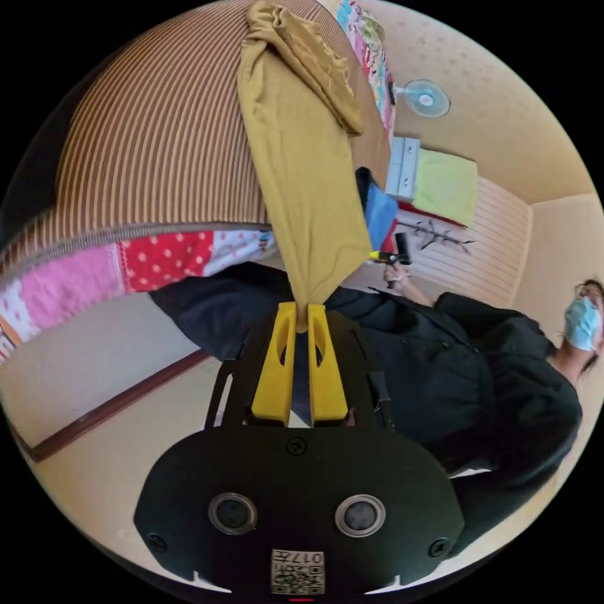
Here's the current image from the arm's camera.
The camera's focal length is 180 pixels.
**Question:** Tell me the distance from the camera to the spot at (167,264). Use centimeters. Tell me briefly.
**Answer:** Somewhere near 20.1 centimetres.

**Question:** Tell me the distance from the camera to the spot at (218,221). Use centimeters. Tell me briefly.
**Answer:** Somewhere near 23.8 centimetres.

**Question:** Tell me the distance from the camera to the spot at (180,255). Use centimeters. Tell me briefly.
**Answer:** Somewhere near 21.2 centimetres.

